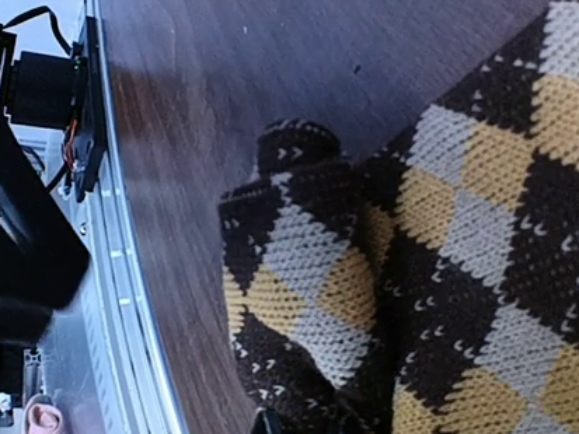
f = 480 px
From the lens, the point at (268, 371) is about 8.6 centimetres away.
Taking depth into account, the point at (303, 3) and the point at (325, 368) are 9.6 centimetres apart.
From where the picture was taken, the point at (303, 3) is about 12.4 centimetres away.
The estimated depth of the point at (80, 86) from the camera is 34.1 centimetres.
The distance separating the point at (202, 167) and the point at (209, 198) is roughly 1.4 centimetres.
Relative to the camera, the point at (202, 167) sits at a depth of 17.2 centimetres.
